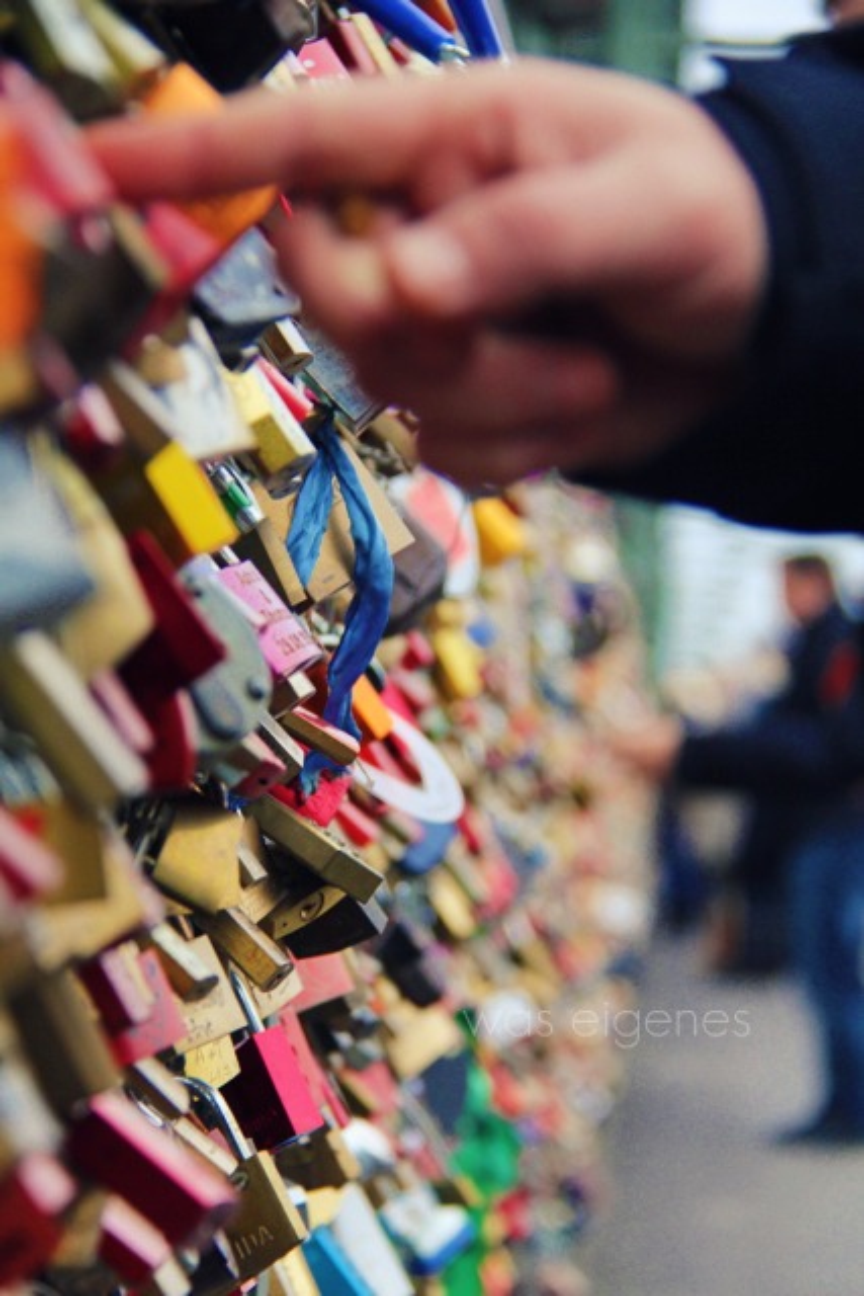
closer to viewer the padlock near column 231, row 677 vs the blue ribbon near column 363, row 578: the padlock
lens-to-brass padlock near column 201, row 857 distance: 93.0 centimetres
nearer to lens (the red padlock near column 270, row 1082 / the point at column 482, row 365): the point at column 482, row 365
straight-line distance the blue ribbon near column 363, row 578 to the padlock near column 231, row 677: 18.1 centimetres
